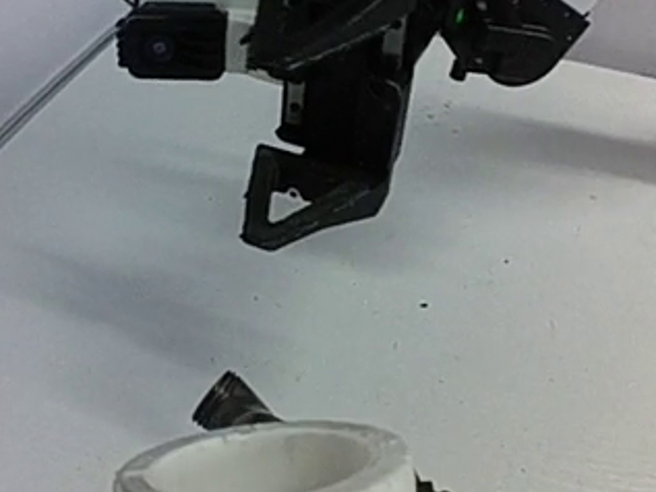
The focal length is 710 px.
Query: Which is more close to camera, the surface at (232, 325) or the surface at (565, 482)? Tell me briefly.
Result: The surface at (565, 482) is nearer.
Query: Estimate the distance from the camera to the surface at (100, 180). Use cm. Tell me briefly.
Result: That's 63.4 centimeters.
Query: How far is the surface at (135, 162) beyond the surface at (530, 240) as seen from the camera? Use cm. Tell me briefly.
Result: That's about 8.7 centimeters.
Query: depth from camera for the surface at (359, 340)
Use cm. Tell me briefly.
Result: Looks like 50.7 centimeters.
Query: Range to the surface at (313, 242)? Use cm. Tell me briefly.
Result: The surface at (313, 242) sits about 57.5 centimeters away.
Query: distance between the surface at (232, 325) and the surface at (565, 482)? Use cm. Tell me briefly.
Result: They're about 26.1 centimeters apart.
